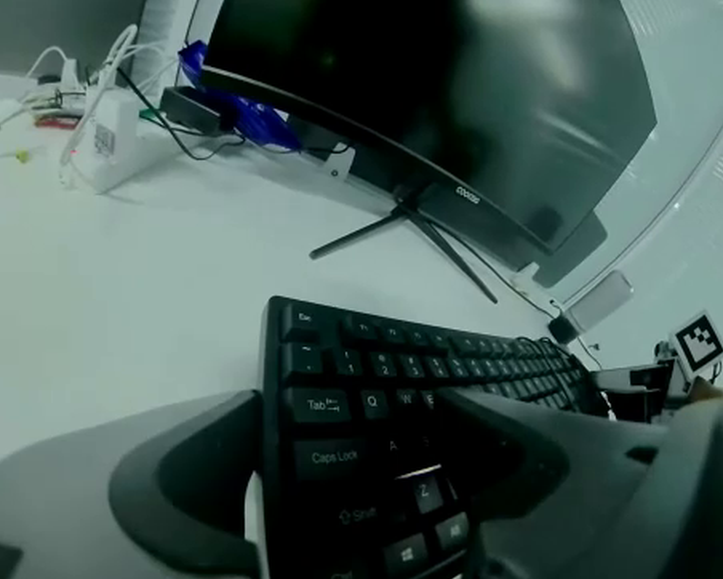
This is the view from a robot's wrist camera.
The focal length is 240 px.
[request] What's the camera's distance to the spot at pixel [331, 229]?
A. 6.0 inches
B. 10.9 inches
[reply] B
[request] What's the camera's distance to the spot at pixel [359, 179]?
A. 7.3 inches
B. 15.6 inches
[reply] B
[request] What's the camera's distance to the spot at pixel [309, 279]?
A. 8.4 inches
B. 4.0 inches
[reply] A
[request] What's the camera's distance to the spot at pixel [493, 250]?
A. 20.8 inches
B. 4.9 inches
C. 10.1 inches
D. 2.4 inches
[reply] A
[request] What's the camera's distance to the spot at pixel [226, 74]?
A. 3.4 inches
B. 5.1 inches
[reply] B
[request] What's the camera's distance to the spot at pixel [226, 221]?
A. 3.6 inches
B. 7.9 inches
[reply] B
